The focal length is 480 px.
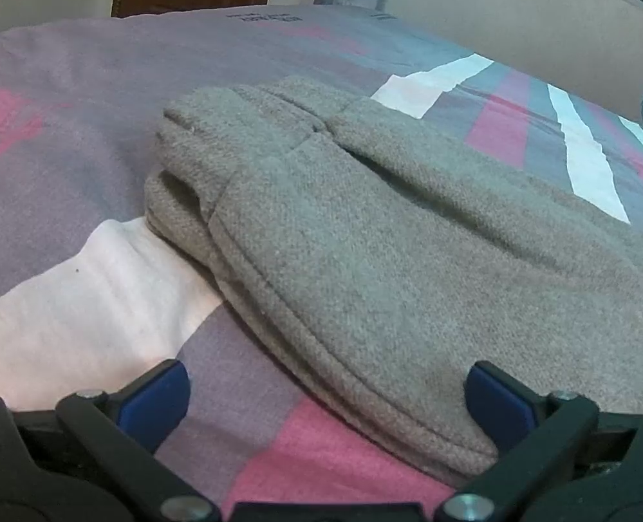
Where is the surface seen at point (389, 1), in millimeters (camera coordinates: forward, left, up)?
(1519, -236, 925)

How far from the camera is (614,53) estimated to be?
52.18 inches

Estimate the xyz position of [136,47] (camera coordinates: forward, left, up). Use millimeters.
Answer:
(372, 165, 189)

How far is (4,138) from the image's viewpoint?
0.660 feet

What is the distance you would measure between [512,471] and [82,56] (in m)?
0.39

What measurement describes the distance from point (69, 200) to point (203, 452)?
0.12 m

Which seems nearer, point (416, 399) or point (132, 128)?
point (416, 399)

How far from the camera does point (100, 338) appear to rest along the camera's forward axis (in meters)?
0.12

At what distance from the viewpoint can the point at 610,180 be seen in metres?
0.40

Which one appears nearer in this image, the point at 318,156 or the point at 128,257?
the point at 128,257

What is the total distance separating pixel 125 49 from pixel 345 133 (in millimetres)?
277

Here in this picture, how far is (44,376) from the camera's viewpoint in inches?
4.28

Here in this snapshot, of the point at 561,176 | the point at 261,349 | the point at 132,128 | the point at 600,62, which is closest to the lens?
the point at 261,349

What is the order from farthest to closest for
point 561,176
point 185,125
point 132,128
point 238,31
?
point 238,31
point 561,176
point 132,128
point 185,125

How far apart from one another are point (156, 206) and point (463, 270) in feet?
0.38

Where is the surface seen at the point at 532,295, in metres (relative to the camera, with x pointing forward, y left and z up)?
(0.171, -0.081, -0.013)

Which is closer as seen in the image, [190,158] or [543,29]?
[190,158]

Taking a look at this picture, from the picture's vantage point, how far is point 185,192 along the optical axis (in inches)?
6.57

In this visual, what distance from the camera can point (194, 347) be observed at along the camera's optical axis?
13.2cm

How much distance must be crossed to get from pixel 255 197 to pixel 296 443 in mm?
79

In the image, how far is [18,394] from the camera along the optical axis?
102 mm

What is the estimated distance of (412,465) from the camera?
0.12 m

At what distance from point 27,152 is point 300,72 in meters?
0.28
